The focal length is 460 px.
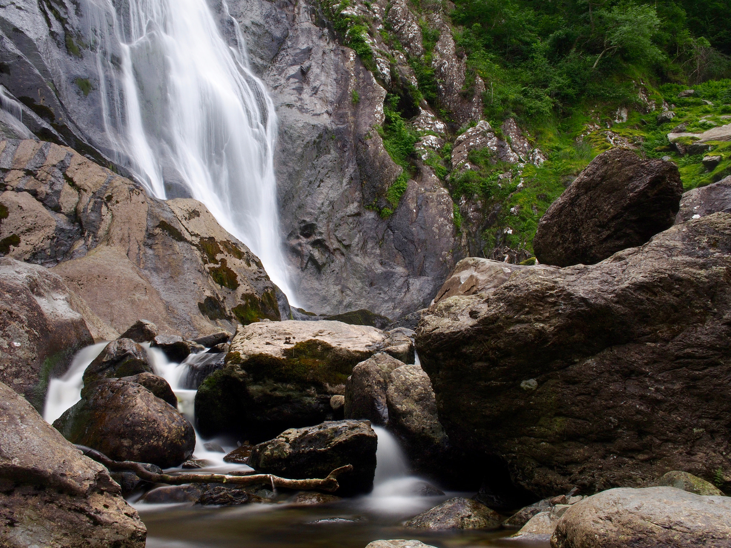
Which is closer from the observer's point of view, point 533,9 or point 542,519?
point 542,519

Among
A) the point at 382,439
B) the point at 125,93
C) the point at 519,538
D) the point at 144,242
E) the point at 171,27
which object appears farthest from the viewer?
the point at 171,27

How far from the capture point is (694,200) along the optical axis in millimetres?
7738

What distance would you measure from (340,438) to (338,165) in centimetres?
1708

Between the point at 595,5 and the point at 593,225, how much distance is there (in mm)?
25206

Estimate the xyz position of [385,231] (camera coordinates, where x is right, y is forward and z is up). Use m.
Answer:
(0.81, 19.06, 1.77)

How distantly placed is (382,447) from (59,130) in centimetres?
1329

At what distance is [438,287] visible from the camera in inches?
696

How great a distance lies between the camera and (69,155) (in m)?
10.9

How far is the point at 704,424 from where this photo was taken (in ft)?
10.5

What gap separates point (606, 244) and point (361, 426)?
3.50 meters

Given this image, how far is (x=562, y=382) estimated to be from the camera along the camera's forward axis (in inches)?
140

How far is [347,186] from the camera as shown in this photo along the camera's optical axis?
1998cm

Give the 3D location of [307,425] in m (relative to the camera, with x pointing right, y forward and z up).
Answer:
(-0.78, 6.26, -2.04)

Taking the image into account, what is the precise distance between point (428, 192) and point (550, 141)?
6884 mm

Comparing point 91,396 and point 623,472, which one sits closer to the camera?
point 623,472

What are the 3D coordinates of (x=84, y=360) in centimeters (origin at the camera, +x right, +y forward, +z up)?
(-432, 713, -133)

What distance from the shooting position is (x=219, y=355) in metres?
7.92

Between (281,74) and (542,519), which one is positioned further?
(281,74)

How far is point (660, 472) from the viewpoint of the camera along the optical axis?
3.23m

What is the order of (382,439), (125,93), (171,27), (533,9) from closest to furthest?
(382,439) → (125,93) → (171,27) → (533,9)

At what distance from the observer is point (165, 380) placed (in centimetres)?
636

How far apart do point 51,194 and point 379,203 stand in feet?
39.5
